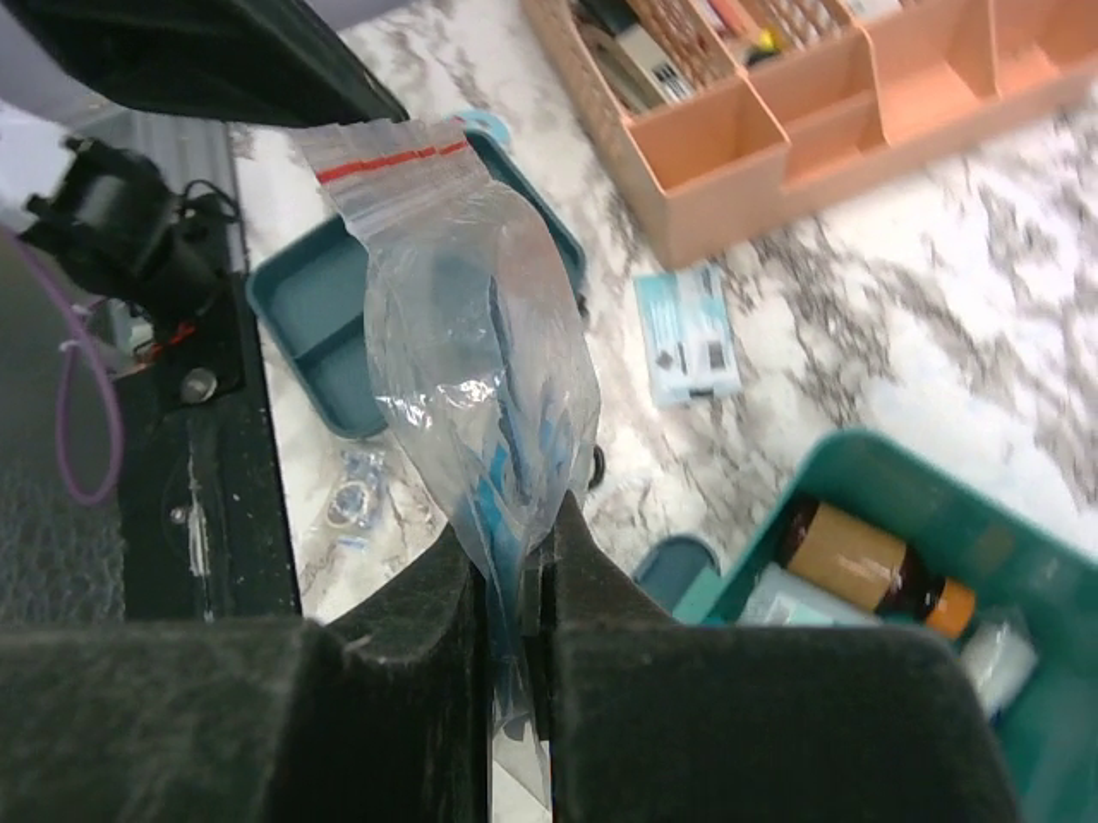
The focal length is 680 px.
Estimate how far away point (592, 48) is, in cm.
53.2
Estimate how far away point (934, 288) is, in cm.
44.7
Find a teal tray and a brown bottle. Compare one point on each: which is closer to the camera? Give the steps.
Teal tray: at (970, 540), depth ≈ 31.6 cm
Brown bottle: at (855, 561), depth ≈ 35.5 cm
Comparison: 31.6 < 35.5
Answer: teal tray
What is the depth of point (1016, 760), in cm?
30.9
